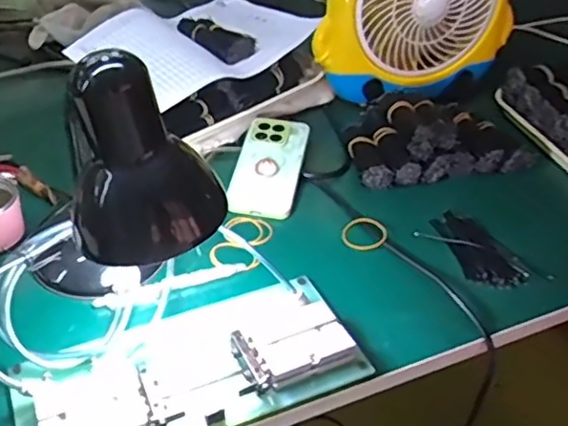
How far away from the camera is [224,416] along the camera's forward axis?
1.555 ft

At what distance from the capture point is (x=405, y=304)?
59.3 centimetres

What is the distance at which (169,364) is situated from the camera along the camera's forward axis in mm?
495

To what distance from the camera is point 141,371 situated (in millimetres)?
484

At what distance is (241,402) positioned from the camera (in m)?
0.490

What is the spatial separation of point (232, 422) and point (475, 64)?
0.609 m

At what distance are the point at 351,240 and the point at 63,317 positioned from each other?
0.980 feet

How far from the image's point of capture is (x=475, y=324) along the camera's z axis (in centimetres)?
57.5

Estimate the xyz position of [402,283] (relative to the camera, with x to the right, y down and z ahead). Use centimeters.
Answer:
(11.0, 6.7, 61.2)

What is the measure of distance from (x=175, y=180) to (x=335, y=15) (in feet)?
1.495

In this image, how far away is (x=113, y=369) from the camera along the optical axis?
0.483 meters

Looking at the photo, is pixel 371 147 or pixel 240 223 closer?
pixel 240 223

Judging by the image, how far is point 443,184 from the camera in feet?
2.425

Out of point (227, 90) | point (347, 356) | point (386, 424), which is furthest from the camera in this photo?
point (386, 424)

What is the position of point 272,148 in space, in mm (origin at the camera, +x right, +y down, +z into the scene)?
(-15, -77, 748)

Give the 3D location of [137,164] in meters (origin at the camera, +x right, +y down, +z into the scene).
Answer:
(-0.096, -0.032, 0.403)

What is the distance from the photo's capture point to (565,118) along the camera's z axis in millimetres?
778

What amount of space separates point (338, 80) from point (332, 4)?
0.104m

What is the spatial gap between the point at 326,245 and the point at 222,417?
0.776ft

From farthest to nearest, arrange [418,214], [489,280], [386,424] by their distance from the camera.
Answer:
[386,424] > [418,214] > [489,280]

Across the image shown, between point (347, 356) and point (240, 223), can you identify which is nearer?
point (347, 356)

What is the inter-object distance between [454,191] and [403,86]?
0.665 feet

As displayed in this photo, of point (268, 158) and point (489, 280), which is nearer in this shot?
point (489, 280)
